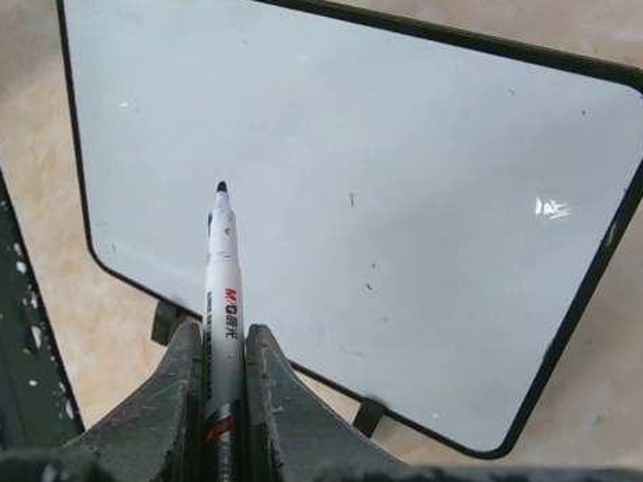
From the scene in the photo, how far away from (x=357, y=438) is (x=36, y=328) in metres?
0.429

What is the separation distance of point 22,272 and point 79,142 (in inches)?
6.03

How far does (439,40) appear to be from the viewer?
0.234 meters

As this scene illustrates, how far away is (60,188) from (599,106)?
0.401 m

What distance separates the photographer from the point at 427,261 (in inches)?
11.03

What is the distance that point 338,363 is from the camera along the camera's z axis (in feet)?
1.114

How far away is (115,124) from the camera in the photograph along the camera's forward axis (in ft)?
1.131

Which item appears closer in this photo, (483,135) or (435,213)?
(483,135)

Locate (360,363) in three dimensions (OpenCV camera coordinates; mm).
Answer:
(20, 67, 333)

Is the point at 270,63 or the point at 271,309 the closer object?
the point at 270,63

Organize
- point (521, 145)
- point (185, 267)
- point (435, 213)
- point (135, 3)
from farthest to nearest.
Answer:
point (185, 267) → point (135, 3) → point (435, 213) → point (521, 145)

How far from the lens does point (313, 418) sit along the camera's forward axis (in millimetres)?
87

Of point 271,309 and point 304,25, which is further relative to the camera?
point 271,309

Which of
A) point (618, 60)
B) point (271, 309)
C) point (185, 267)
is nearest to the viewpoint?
point (271, 309)

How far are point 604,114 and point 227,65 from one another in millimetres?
160

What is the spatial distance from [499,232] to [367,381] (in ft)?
0.402

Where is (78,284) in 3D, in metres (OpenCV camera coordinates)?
(-0.189, 0.033, 0.447)

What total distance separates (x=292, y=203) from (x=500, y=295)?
104mm

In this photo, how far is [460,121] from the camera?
243 millimetres

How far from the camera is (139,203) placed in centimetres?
36.3

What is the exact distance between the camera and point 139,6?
0.971 ft

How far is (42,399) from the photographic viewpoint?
0.425 metres

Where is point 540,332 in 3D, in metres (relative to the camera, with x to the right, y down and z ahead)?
(0.096, 0.041, 0.277)
